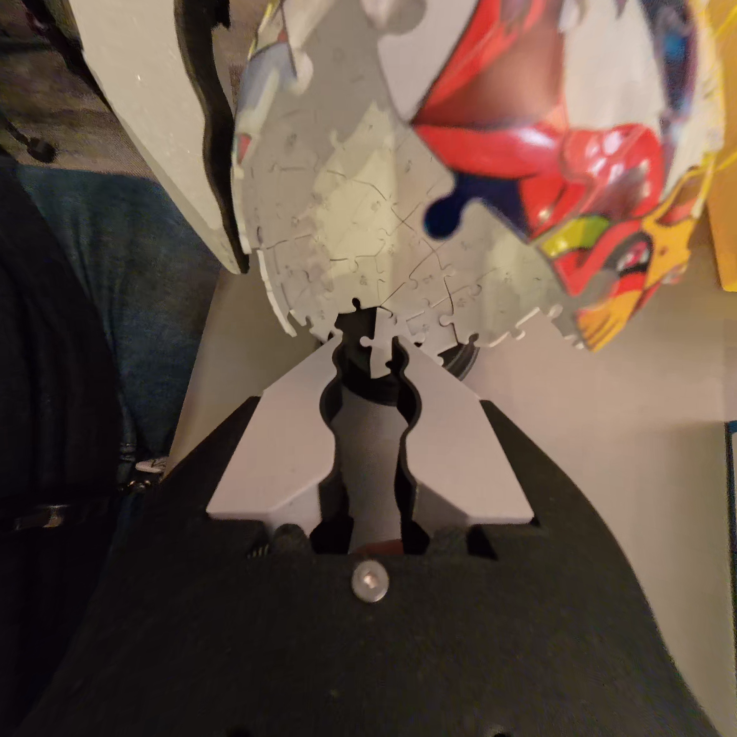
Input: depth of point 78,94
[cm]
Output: 114.4
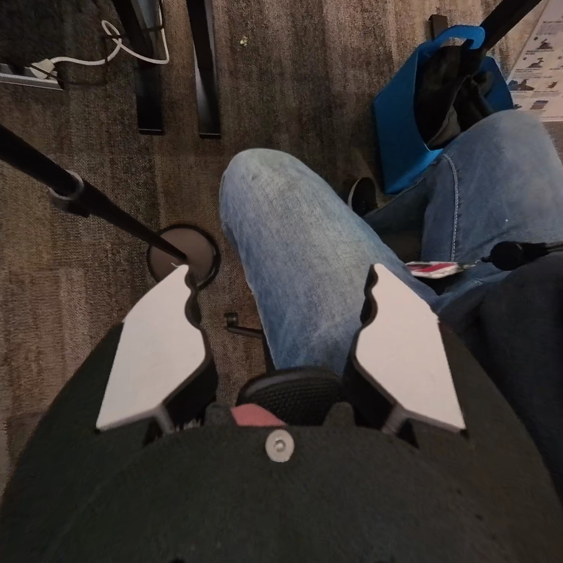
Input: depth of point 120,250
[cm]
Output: 81.5
